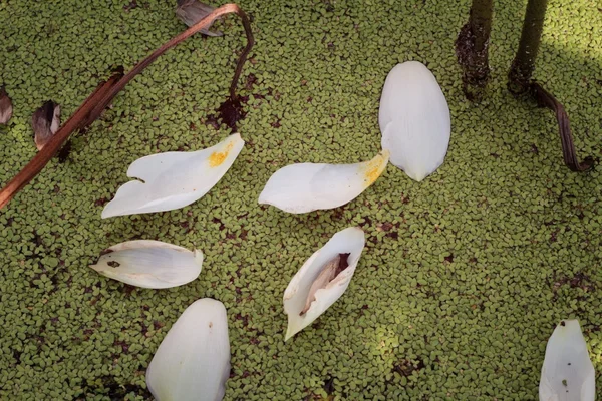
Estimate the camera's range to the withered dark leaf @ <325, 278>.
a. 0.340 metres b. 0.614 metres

b

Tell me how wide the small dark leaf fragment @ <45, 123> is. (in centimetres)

1.9 centimetres

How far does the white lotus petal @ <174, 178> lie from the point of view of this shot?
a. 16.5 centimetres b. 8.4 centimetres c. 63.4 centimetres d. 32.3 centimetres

c

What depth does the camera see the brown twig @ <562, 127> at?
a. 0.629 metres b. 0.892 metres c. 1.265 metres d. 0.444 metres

a

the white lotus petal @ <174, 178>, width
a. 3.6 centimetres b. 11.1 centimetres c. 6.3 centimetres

a

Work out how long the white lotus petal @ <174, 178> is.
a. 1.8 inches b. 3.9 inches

b

